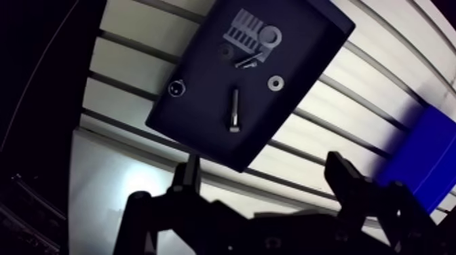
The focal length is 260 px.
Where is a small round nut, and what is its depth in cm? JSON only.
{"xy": [177, 87], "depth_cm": 26.9}
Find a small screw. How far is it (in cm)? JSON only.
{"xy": [248, 60], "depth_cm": 25.7}
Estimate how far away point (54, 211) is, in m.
1.641
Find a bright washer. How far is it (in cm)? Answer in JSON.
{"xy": [275, 82], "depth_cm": 27.5}
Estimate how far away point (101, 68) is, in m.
0.267
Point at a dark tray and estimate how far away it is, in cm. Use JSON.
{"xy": [196, 119], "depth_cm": 29.3}
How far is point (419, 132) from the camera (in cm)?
29.9
